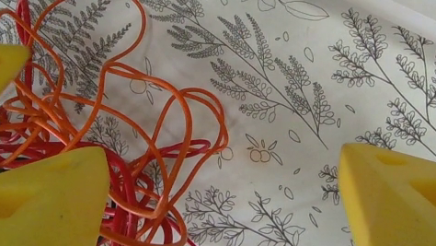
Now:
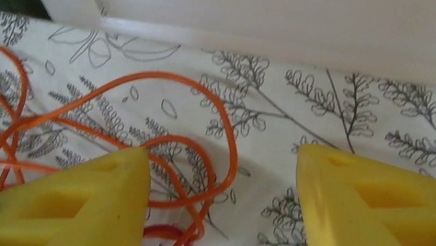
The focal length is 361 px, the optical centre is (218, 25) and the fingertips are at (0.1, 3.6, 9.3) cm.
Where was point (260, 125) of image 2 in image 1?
[371, 82]
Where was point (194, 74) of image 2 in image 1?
[334, 37]
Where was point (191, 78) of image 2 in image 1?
[331, 39]
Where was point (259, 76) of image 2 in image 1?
[378, 52]
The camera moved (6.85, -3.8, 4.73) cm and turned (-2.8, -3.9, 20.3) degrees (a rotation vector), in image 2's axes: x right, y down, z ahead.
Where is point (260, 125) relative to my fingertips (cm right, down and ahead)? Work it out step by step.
In image 1: (371, 82)
Lens distortion: small
Without the rotation = (371, 82) rotated by (2.8, 3.9, -20.3) degrees = (408, 3)
Parallax in x = 408 − 260 = 148 px
Pixels from centre = 408 − 218 = 190 px
Depth = (focal length × move right − pixels from centre × move ahead) ÷ parallax = (361 × 6.85 − 190 × 4.73) ÷ 148 = (2472.85 − 898.7) ÷ 148 = 1574.15 ÷ 148 = 10.6 cm
Right of the camera = (x − centre x) × depth ÷ focal length = (260 − 218) × 10.6 ÷ 361 = 1.2 cm
Down from the camera = (y − centre y) × depth ÷ focal length = (125 − 25) × 10.6 ÷ 361 = 2.9 cm
From the fingertips = (right, down, depth) − fingertips = (1.2, 2.9, 10.6) − (0.1, 3.6, 9.3) = (1.1, -0.7, 1.3) cm
Would the fingertips close on that exact spot? maybe
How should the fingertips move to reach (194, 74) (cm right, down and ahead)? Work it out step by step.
In image 1: (334, 37)
Lens distortion: small
Without the rotation = (334, 37) rotated by (2.8, 3.9, -20.3) degrees = (355, -27)
Parallax in x = 355 − 194 = 161 px
Pixels from centre = 355 − 218 = 137 px
Depth = (focal length × move right − pixels from centre × move ahead) ÷ parallax = (361 × 6.85 − 137 × 4.73) ÷ 161 = (2472.85 − 648.01) ÷ 161 = 1824.84 ÷ 161 = 11.3 cm
Right of the camera = (x − centre x) × depth ÷ focal length = (194 − 218) × 11.3 ÷ 361 = -0.8 cm
Down from the camera = (y − centre y) × depth ÷ focal length = (74 − 25) × 11.3 ÷ 361 = 1.5 cm
From the fingertips = (right, down, depth) − fingertips = (-0.8, 1.5, 11.3) − (0.1, 3.6, 9.3) = (-0.9, -2.1, 2.0) cm
Would the fingertips close on that exact spot? no
